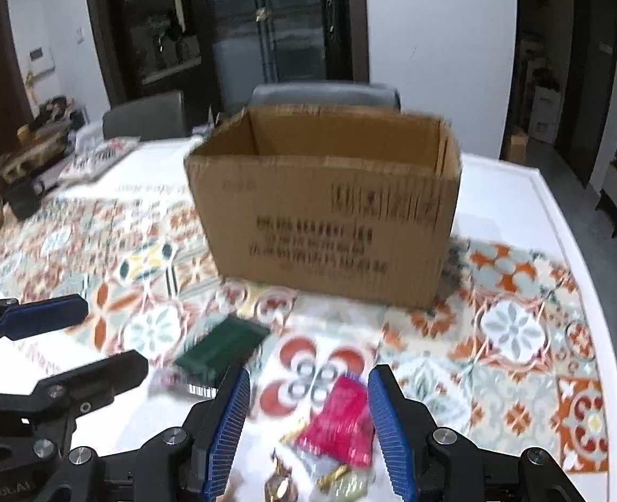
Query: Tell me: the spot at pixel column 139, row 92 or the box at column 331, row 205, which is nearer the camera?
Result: The box at column 331, row 205.
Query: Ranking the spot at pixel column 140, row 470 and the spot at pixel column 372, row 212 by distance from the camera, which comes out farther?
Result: The spot at pixel column 372, row 212.
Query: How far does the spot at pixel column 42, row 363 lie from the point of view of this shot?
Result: 28.8 centimetres.
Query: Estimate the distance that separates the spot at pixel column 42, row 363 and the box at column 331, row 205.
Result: 38.1 centimetres.
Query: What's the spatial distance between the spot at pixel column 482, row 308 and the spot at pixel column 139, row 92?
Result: 230.5 centimetres.
